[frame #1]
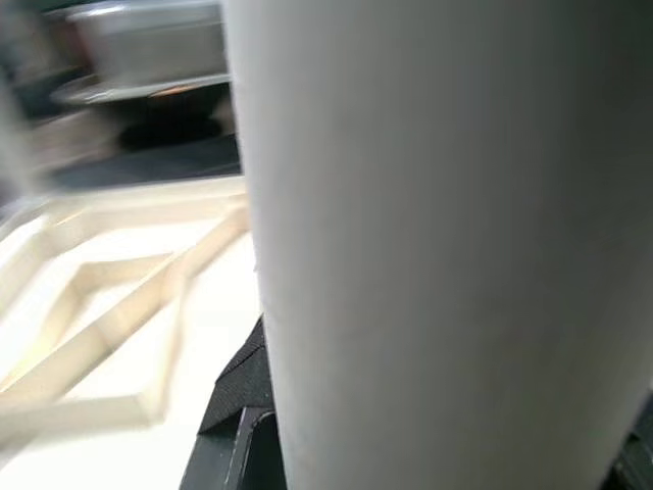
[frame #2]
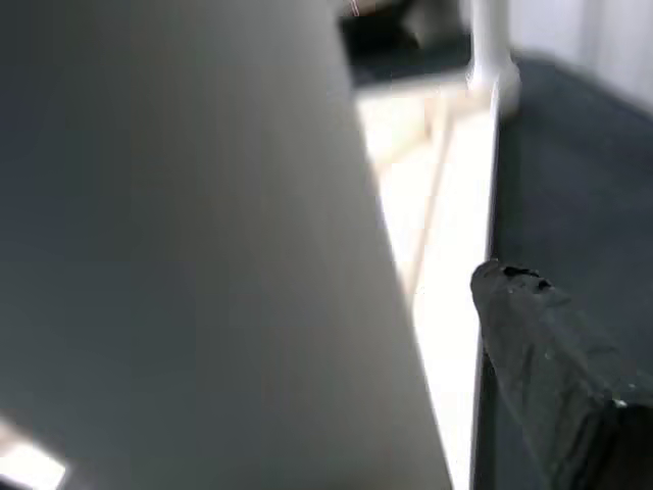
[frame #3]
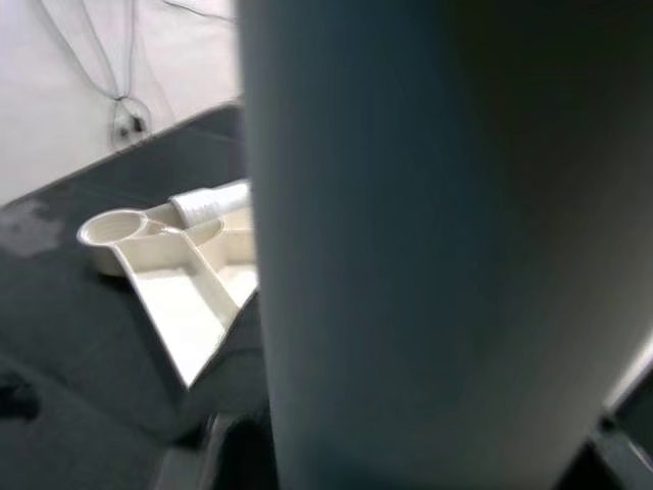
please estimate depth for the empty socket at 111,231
42.4 centimetres
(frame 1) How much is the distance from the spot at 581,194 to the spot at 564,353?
2.1 centimetres
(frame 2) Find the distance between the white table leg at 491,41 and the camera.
40.7 centimetres
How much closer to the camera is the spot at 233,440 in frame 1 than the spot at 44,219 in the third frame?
39.8 centimetres
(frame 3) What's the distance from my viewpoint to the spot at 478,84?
3.4 centimetres
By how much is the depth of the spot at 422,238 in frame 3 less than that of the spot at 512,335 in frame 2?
3.5 centimetres
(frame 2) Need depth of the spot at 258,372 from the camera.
6.4 centimetres
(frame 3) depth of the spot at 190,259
38.0 centimetres
